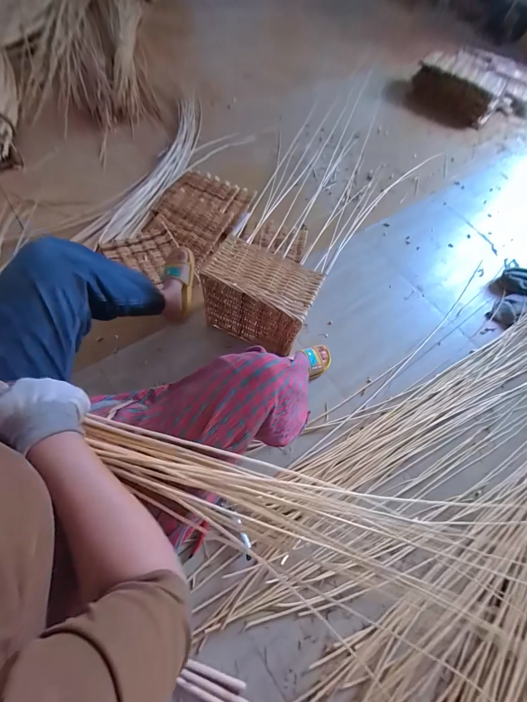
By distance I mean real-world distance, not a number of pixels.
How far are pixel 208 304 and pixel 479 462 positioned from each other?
99.4 centimetres

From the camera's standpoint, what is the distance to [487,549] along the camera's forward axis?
773mm

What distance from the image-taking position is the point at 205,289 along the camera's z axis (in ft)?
2.735

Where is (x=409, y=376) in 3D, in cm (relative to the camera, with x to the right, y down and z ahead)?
(51.3, 8.9, 100.6)

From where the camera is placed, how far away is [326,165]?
4.471 feet

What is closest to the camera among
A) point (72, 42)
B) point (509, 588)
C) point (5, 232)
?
point (509, 588)

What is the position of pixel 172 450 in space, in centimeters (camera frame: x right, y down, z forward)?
(-13.7, 14.9, 42.9)

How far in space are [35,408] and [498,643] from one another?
108.2cm

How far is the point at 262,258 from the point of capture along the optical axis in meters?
0.793

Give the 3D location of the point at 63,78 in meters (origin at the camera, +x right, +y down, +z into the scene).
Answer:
(-0.995, -1.357, 1.427)

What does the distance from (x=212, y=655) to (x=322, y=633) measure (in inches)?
10.08

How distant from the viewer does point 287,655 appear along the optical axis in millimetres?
656

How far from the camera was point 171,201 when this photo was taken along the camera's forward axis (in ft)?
3.815

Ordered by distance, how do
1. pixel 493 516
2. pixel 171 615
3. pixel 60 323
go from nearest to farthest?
pixel 171 615 < pixel 60 323 < pixel 493 516

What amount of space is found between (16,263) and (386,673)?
114.1 centimetres

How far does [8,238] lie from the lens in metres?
1.044

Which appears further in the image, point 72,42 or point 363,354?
point 72,42

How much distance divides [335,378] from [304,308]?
0.345 metres

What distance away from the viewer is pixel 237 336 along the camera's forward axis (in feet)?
3.251

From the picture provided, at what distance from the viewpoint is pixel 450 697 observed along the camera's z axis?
64.3 centimetres

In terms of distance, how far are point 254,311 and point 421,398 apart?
63.9 cm

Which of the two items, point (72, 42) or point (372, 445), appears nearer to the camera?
point (372, 445)

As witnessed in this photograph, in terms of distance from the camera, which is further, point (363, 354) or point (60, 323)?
point (363, 354)
